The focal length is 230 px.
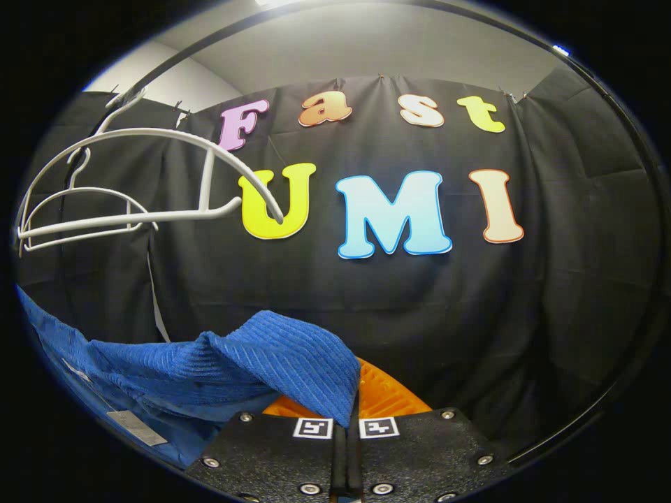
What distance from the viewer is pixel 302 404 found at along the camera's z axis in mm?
84

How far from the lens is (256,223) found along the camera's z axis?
702 mm

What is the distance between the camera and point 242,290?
26.19 inches

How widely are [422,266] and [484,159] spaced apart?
497 mm

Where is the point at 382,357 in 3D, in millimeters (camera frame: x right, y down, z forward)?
(145, 377, 618)

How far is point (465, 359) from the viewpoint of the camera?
0.561 m

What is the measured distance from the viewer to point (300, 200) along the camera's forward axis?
69.7cm

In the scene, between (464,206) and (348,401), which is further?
(464,206)

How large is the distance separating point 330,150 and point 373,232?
36.5cm

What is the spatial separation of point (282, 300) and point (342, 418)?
0.642m

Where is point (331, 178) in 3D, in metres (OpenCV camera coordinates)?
(-0.014, -0.271, 0.695)

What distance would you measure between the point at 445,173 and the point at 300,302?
0.662 metres

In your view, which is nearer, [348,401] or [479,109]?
[348,401]

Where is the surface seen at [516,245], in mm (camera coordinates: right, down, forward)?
(584, -27, 549)

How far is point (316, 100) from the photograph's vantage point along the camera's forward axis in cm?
72.6

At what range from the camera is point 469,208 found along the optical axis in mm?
594

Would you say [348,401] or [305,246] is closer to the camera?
[348,401]

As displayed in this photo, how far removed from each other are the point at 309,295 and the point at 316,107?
815mm

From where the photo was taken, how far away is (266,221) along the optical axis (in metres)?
0.697

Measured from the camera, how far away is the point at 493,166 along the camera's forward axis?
58.1 cm

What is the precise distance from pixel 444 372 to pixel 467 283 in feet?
1.158
